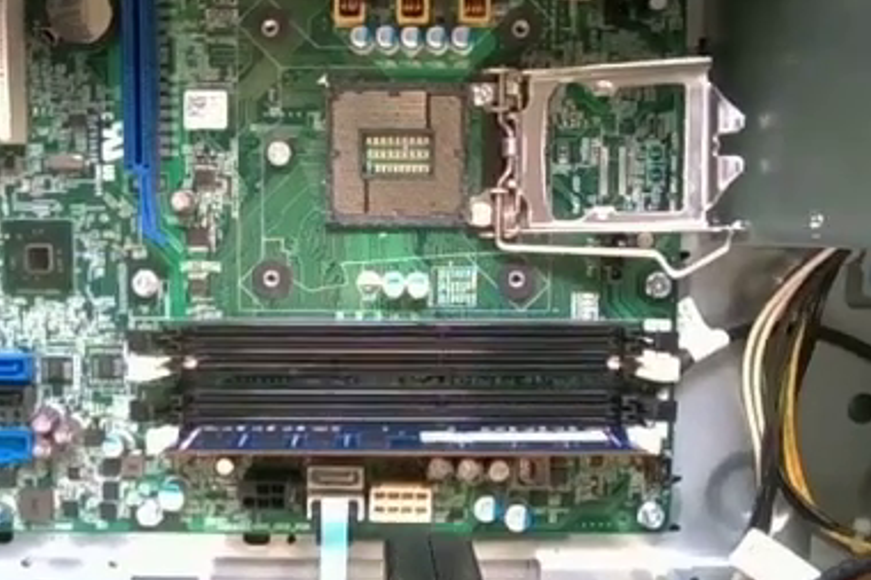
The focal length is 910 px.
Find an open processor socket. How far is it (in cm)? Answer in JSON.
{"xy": [409, 154], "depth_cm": 27.4}
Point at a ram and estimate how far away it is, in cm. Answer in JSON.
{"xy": [409, 434], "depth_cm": 26.6}
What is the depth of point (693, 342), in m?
0.280
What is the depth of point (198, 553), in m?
0.300
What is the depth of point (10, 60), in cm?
26.1
